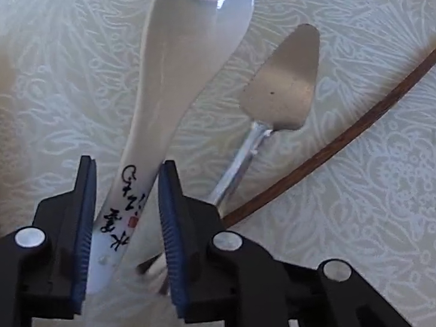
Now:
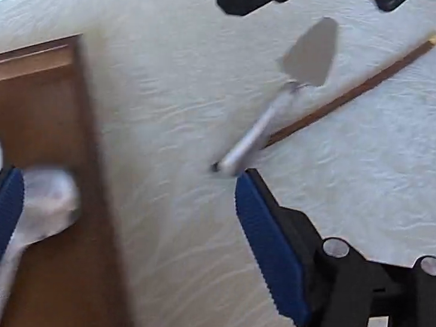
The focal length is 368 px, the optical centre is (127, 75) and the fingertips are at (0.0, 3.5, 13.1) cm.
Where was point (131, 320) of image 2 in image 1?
out of view
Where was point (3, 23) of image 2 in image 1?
out of view
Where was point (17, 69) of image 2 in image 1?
out of view
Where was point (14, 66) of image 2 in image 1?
out of view
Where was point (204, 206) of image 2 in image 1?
[128, 321]
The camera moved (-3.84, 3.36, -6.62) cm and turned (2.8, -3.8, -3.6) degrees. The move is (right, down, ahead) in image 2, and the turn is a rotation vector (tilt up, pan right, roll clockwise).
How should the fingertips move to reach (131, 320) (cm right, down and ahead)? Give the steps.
In image 1: out of view, so can't triangulate
Estimated depth ≈ 14.5 cm
Right of the camera ≈ 0.2 cm
Down from the camera ≈ 11.5 cm
From the fingertips = (right, down, depth) − fingertips = (0.2, 11.5, 14.5) − (0.0, 3.5, 13.1) = (0.2, 8.0, 1.4) cm
Between the fingers? no
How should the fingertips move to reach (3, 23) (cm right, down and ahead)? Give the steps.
In image 1: out of view, so can't triangulate
Estimated depth ≈ 32.1 cm
Right of the camera ≈ -11.3 cm
Down from the camera ≈ -4.8 cm
From the fingertips = (right, down, depth) − fingertips = (-11.3, -4.8, 32.1) − (0.0, 3.5, 13.1) = (-11.3, -8.3, 19.0) cm
Between the fingers? no
